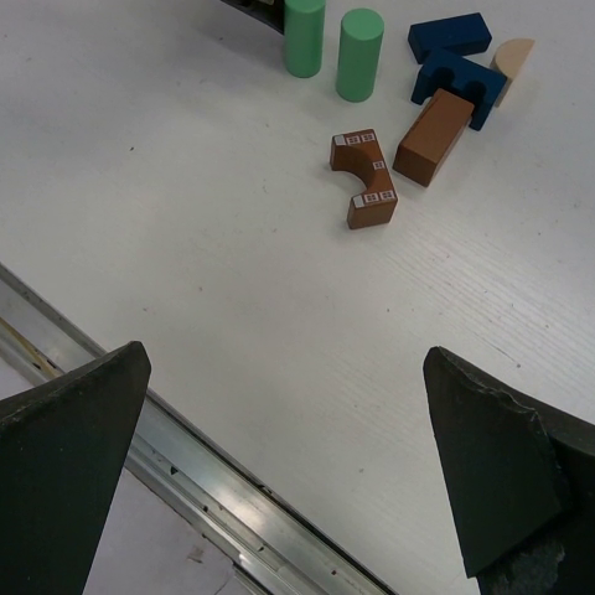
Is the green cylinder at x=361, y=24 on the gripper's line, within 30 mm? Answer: no
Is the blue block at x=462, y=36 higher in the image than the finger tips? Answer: Yes.
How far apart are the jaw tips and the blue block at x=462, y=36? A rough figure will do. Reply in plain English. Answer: The separation between the fingertips and the blue block at x=462, y=36 measures 353 mm.
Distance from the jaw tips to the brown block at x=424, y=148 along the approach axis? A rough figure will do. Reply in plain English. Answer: The axial distance from the jaws to the brown block at x=424, y=148 is 209 mm.
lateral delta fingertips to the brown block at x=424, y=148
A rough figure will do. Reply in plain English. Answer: For the fingers to line up with the brown block at x=424, y=148, the hand should shift 86 mm right.
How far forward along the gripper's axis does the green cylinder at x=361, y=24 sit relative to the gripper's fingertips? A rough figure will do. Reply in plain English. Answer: The green cylinder at x=361, y=24 lies ahead of the gripper tips, along the gripper axis, by 272 mm.
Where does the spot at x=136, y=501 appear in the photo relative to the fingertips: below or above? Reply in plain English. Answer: In the photo, the spot at x=136, y=501 is below the fingertips.
